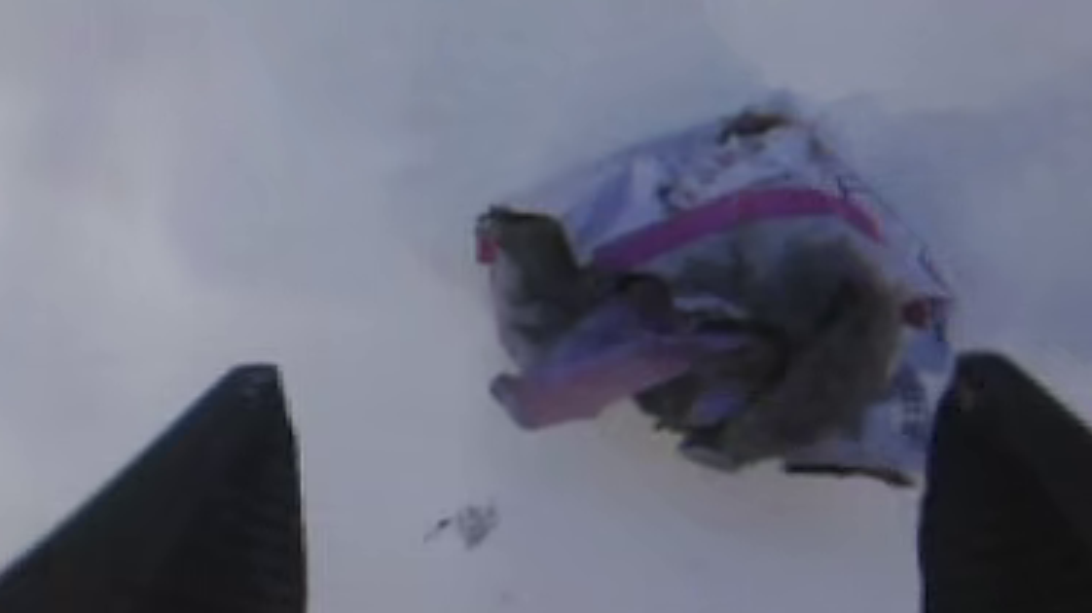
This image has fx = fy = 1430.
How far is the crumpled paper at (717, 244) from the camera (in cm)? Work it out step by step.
Actual size ≈ 3.3 cm
Edge pixels: (699, 463), (729, 114)
Apparent size = sqrt((729 - 699)^2 + (463 - 114)^2) = 350 px
Distance = focal length * actual size / apparent size = 1430 * 3.3 / 350 = 13.5 cm
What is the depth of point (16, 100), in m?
0.155
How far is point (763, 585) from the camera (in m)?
0.157
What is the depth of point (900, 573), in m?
0.155
